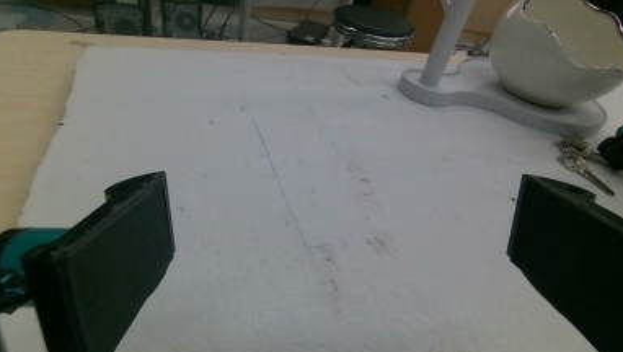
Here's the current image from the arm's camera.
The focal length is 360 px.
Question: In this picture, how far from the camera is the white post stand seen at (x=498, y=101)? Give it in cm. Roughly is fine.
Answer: Roughly 38 centimeters from the viewpoint.

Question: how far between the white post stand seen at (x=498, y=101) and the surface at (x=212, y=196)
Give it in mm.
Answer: Roughly 325 millimeters in a straight line.

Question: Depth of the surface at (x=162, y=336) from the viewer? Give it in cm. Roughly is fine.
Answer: Roughly 14 centimeters.

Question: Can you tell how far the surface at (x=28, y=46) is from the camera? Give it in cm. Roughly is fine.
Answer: 34 centimeters or so.

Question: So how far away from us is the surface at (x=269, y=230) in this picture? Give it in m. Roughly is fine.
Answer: Roughly 0.20 meters.

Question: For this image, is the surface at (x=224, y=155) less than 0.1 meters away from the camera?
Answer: Nope.

